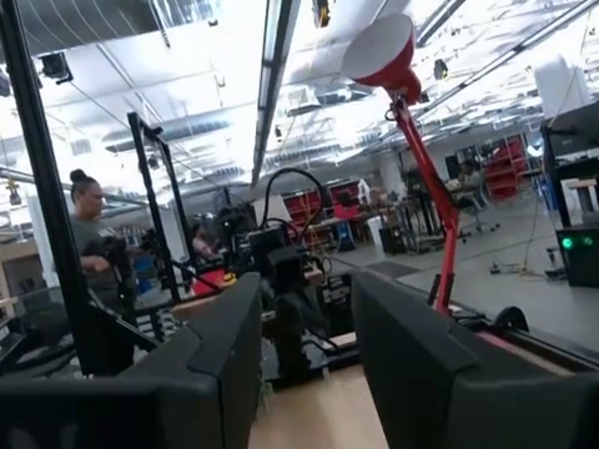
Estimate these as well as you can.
**Question:** How much extra depth does the spot at pixel (363, 202) have over the spot at pixel (196, 328)?
**Answer:** Around 5.473 m.

**Question:** Could you estimate how far the spot at pixel (267, 344) is from the camera?
**Answer:** Around 0.823 m.

**Question:** Please report the distance between the lens and the spot at pixel (418, 403).
**Answer:** Around 0.072 m.

